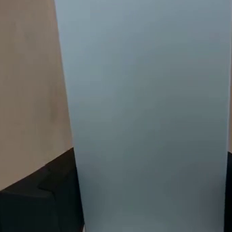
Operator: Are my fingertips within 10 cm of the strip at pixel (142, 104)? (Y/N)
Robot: Y
